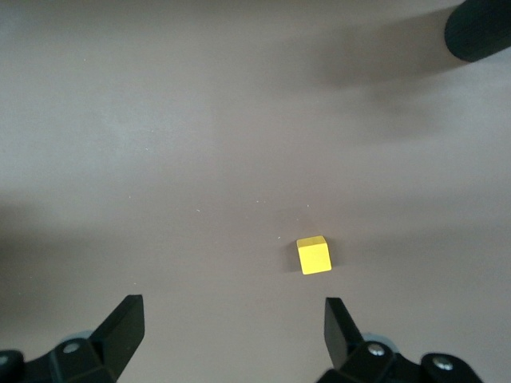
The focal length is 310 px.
Input: For the yellow block, is its width over 80 millimeters?
[1] No
[2] Yes
Output: 1
Input: I'd like the distance from the camera to the yellow block.
[1] 520 millimeters
[2] 266 millimeters
Output: 1
